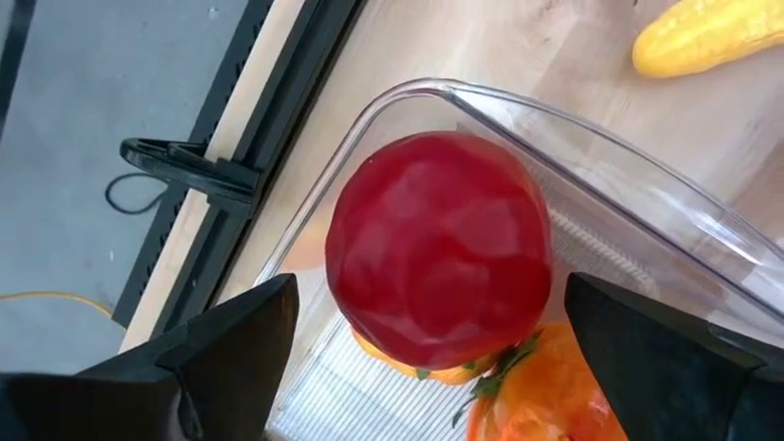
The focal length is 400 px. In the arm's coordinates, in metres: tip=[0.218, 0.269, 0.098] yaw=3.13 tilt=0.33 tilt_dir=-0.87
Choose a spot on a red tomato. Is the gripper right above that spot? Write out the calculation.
Red tomato: at (442, 251)
Where the gripper would land: (432, 294)
Gap right in the image ≈ 0.005 m
Gap up in the image ≈ 0.014 m
Image right, in the arm's axes = (cos(yaw), sin(yaw)) = (cos(3.13), sin(3.13)) = (-1.000, 0.012)
Image up, in the arm's axes = (-sin(yaw), cos(yaw)) = (-0.012, -1.000)
Move = gap right × image right + gap up × image up = 0.005 × (-1.000, 0.012) + 0.014 × (-0.012, -1.000) = (-0.005, -0.014) m
Goal = tip + move = (0.218, 0.269) + (-0.005, -0.014) = (0.213, 0.255) m
Distance to move = √((-0.005)² + (-0.014)²) = 0.015 m
Lined up (within 0.02 m)? 0.015 < 0.02, so yes
